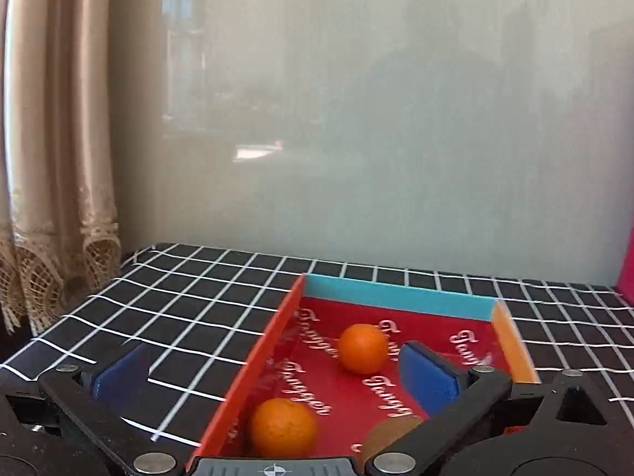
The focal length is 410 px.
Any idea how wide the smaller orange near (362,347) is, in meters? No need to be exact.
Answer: 0.04 meters
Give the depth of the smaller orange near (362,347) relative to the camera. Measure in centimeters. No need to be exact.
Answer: 29 centimeters
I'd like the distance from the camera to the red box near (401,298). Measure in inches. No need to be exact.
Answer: 13 inches
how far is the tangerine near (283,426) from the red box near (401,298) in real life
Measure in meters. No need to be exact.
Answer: 0.16 meters
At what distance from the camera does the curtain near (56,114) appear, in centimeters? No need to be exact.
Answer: 51 centimeters
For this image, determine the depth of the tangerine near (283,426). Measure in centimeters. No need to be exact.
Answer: 20 centimeters
